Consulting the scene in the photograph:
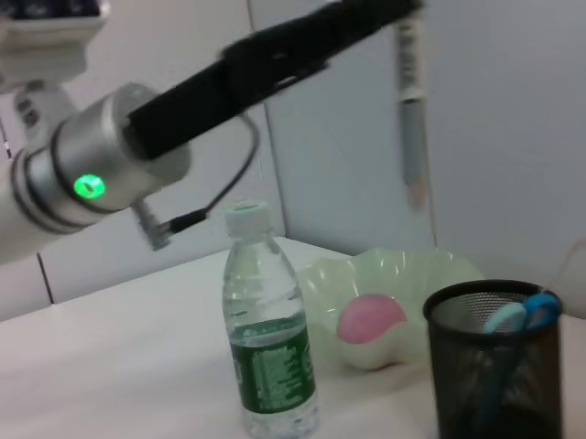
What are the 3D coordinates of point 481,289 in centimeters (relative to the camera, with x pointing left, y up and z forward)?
(-12.5, -4.7, 38.4)

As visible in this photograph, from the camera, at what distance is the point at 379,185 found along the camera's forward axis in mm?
746

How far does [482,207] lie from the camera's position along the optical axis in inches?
23.73

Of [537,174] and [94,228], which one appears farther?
[94,228]

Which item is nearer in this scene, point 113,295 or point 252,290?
point 252,290

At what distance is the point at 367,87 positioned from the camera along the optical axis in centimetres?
71.3

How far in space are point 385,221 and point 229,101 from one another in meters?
0.491

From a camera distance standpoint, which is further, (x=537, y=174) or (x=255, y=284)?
(x=537, y=174)

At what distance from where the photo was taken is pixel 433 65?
1.994 ft

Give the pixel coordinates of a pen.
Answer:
(410,101)

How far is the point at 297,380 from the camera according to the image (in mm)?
402

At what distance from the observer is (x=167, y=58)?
2.840 ft

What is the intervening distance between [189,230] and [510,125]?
562 mm

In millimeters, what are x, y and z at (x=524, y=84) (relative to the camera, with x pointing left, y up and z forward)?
(-209, 127, 520)

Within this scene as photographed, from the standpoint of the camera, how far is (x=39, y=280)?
832 millimetres

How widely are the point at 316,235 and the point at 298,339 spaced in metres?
0.537

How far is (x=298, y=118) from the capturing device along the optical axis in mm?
883

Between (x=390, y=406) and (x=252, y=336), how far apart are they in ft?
0.439
